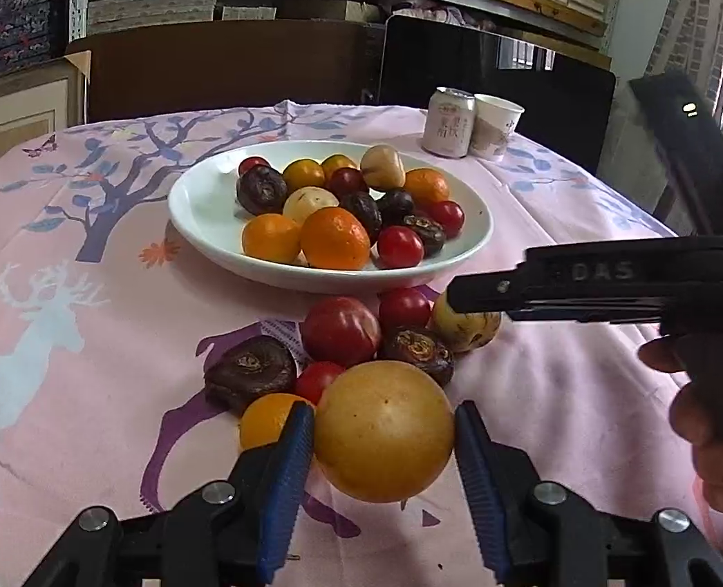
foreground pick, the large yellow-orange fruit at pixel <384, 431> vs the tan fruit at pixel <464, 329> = the large yellow-orange fruit
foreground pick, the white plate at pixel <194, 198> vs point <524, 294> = point <524, 294>
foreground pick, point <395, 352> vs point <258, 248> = point <395, 352>
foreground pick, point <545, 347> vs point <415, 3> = point <545, 347>
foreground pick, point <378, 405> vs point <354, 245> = point <378, 405>
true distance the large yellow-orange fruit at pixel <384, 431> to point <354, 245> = 6.3 inches
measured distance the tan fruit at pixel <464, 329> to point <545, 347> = 2.9 inches
